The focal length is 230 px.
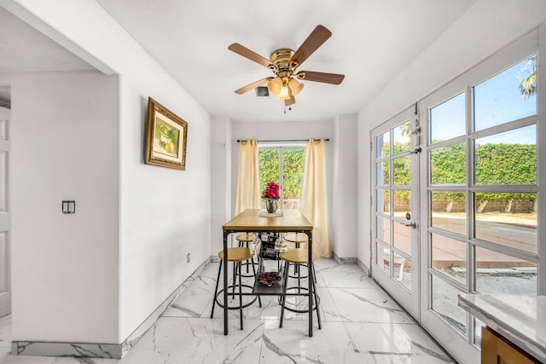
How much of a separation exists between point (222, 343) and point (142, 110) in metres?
2.03

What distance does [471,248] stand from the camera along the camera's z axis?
1529mm

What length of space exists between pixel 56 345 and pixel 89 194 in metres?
1.12

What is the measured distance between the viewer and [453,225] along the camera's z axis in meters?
1.69

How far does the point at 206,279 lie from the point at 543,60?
3511mm

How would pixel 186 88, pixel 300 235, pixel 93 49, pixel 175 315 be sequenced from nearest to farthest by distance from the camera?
pixel 93 49 → pixel 175 315 → pixel 186 88 → pixel 300 235

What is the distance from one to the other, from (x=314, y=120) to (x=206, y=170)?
80.3 inches

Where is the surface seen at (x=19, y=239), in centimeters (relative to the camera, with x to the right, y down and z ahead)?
(-183, 42, 167)

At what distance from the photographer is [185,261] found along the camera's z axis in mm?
2818

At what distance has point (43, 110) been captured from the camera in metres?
1.68

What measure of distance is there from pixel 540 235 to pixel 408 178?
1180mm

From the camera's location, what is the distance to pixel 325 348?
70.4 inches

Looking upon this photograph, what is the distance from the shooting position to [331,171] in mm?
4090

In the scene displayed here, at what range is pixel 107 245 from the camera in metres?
1.66

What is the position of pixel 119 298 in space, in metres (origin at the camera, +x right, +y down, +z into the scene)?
(-1.11, 0.85, 1.67)

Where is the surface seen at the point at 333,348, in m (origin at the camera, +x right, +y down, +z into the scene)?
(0.47, 1.29, 1.79)

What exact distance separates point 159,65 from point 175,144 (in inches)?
29.8

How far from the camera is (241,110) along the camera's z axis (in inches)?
137

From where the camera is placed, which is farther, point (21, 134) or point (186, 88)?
point (186, 88)

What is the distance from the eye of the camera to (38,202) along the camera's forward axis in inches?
65.6

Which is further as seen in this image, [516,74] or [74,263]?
[74,263]

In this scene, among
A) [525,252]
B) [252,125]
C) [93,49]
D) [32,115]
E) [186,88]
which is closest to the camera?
[525,252]
